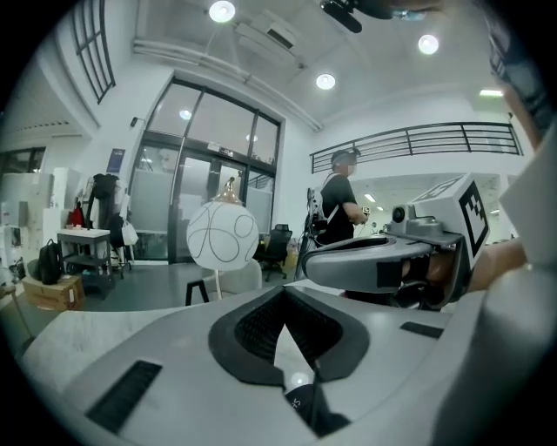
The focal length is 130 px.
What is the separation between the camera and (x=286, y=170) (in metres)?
3.621

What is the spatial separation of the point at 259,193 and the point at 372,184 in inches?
121.64

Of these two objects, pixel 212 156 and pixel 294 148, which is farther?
pixel 294 148

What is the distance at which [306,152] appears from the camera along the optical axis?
13.430 ft

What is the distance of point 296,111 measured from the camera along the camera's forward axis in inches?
132.37

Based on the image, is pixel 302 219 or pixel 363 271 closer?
pixel 363 271

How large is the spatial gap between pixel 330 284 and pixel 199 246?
180 mm

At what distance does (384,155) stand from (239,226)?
12.455 feet

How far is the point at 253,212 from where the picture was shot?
3421mm

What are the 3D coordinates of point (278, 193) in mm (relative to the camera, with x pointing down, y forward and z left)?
(-776, 3542, 46)

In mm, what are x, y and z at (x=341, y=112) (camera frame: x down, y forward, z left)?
(-3537, 3297, -1967)

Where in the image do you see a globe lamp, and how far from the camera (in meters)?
(224, 234), 0.180 meters

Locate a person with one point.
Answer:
[340,205]

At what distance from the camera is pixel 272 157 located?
3702mm

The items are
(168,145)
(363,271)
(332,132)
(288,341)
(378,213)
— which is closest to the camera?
(363,271)

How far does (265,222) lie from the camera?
3660 millimetres

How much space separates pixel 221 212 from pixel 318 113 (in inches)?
203.87

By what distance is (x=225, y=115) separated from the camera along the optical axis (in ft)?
8.866

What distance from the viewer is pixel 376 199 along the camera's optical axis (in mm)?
4180
